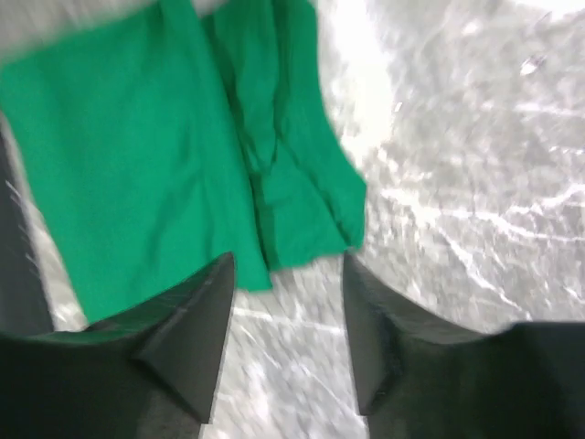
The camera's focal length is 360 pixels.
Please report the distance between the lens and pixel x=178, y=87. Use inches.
9.7 in

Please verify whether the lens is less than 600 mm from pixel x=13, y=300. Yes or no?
Yes

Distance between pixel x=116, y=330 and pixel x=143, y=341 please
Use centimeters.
1.1 cm

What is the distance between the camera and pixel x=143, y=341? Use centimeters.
6.4 cm

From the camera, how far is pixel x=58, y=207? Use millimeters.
258 mm

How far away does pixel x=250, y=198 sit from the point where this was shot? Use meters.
0.257 m

